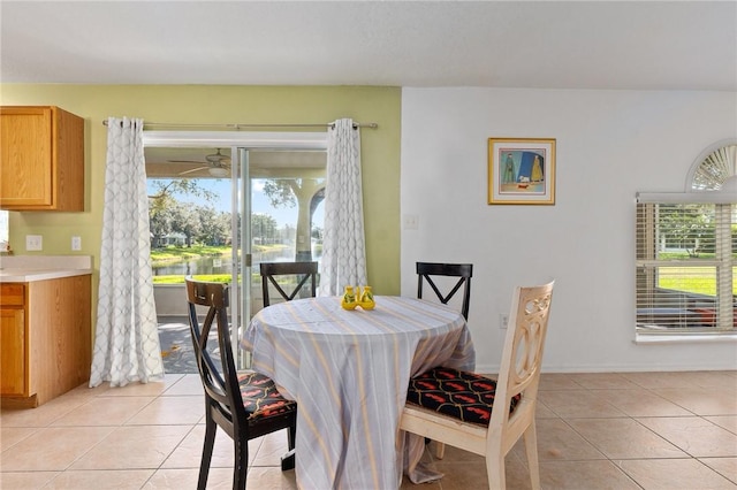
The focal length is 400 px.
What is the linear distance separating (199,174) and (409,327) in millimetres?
3405

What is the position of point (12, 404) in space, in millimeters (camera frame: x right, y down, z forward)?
(-2396, 1072, 2670)

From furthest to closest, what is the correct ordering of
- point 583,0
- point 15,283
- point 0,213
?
point 0,213
point 15,283
point 583,0

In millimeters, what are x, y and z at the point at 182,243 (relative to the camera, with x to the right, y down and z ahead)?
(-2296, -21, 4902)

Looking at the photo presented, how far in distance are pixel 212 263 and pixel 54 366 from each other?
2343 mm

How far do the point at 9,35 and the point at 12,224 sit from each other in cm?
151

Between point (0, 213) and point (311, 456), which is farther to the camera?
point (0, 213)

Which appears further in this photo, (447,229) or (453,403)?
(447,229)

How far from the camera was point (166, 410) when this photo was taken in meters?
2.66

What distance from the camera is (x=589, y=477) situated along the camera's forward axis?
6.31 feet

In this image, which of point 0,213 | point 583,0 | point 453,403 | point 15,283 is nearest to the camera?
point 453,403

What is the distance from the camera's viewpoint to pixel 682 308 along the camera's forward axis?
352cm

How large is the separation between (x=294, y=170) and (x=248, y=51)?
101 centimetres

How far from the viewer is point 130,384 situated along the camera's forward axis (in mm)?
3102

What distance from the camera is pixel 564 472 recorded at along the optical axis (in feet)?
6.47

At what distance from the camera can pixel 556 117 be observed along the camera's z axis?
342cm

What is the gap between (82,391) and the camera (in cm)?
298

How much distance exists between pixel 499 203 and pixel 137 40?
2901 millimetres

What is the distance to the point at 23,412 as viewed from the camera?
2.62 m

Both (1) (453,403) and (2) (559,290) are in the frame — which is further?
(2) (559,290)

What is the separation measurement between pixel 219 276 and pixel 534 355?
4.14 meters

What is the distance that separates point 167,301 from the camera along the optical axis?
18.1 feet

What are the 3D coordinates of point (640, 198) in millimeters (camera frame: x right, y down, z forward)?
(2359, -404, 3439)
